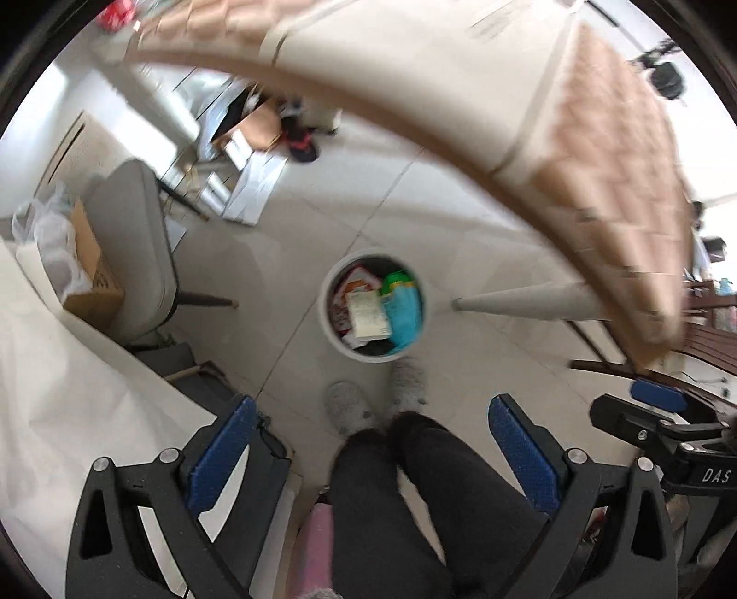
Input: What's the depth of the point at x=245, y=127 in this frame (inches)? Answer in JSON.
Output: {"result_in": 27.1}
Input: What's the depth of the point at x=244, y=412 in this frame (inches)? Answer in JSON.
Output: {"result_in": 3.9}
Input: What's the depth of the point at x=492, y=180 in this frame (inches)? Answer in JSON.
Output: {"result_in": 7.8}
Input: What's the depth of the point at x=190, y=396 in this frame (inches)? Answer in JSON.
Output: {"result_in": 23.4}
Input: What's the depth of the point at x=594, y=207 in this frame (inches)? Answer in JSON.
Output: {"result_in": 7.0}
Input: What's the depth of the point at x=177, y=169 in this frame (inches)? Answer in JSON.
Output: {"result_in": 29.1}
